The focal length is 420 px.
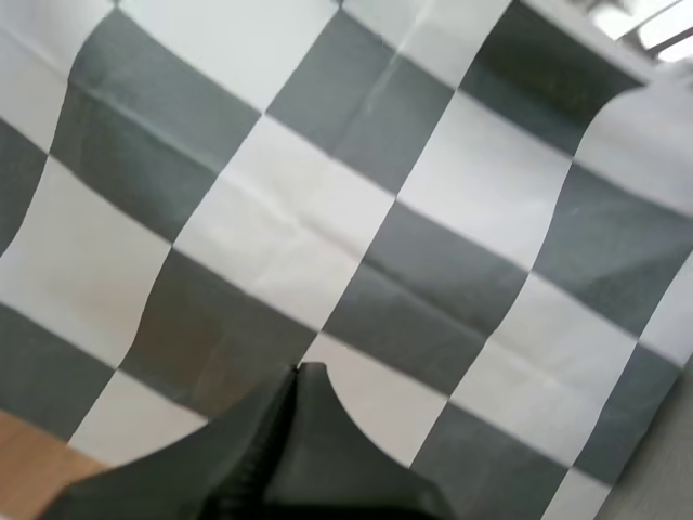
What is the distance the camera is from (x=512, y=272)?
44.3cm

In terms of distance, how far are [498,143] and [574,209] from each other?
11.1 centimetres

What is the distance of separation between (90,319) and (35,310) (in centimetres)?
5.5

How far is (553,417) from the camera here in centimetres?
45.3

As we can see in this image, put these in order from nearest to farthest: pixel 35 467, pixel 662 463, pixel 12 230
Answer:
pixel 35 467, pixel 12 230, pixel 662 463

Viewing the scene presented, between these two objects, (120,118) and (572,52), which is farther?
(572,52)

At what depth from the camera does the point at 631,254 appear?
465 mm

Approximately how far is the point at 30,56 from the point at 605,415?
27.02 inches

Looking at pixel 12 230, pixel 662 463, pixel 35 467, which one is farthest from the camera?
pixel 662 463

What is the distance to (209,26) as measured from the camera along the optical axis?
1.334 ft

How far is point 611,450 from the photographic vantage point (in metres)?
0.462

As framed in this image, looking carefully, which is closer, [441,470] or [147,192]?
[147,192]

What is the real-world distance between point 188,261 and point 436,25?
14.81 inches

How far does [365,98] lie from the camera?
0.445 metres

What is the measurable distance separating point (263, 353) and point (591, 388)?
35.6 centimetres

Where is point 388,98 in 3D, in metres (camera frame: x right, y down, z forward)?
(0.042, -0.180, 0.452)

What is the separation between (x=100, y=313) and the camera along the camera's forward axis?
1.380ft

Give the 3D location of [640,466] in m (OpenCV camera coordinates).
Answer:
(0.324, 0.225, 0.463)

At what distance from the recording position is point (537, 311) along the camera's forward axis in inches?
17.55

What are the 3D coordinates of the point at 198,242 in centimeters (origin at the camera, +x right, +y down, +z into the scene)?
(-14.1, -2.1, 39.2)

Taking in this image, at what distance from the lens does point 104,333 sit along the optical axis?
0.425m

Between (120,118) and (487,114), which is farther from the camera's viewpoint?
(487,114)

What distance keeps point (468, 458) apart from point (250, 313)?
0.279 m
